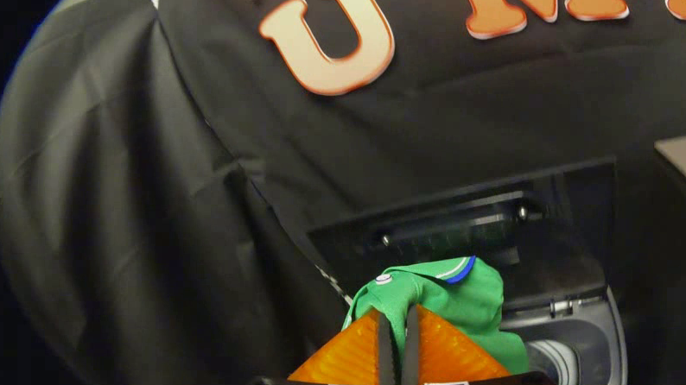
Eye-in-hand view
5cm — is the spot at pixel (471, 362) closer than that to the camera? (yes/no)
No
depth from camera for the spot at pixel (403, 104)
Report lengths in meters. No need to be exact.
The spot at pixel (403, 104) sits about 0.57m away.
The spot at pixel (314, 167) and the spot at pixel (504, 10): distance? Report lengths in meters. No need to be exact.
Somewhere around 0.66m.
